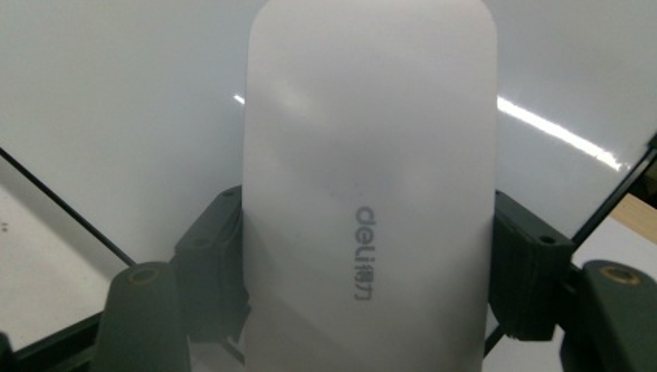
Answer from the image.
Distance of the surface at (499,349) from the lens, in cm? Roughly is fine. 19 cm
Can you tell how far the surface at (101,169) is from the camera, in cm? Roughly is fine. 14 cm
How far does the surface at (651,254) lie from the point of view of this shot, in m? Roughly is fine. 0.28 m
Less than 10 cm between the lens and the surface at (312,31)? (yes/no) Yes
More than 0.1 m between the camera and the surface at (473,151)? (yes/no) No
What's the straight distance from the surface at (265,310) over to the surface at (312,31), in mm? 70 mm
